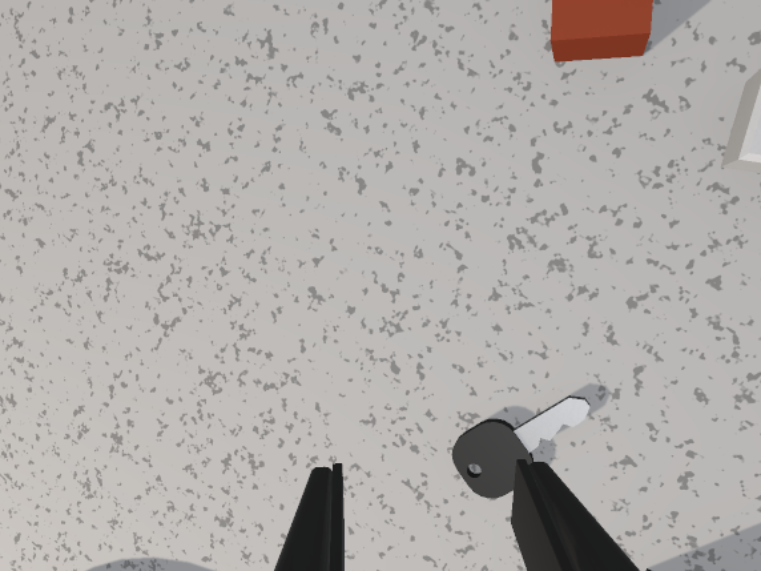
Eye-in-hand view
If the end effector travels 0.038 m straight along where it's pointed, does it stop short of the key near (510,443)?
yes
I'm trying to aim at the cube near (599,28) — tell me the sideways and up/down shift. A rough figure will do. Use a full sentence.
In the plane perpendicular to the gripper's axis, the tool must move to align with the cube near (599,28) by 0.04 m right and 0.06 m up.
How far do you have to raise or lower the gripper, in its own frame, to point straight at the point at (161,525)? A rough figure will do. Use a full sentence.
Looking through the wrist camera, the vertical separation between the gripper's forward line and the point at (161,525) is 0.09 m down.
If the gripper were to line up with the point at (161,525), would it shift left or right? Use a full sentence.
To reach the point at (161,525), the hand has to go left.
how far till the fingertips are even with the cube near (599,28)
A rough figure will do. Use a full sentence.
Along the tool axis, the cube near (599,28) sits beyond the tool tip by 0.08 m.
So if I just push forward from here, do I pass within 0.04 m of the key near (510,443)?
no
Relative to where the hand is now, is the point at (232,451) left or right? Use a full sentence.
With the gripper as reference, the point at (232,451) sits to the left.
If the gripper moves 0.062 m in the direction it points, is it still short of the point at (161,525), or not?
yes
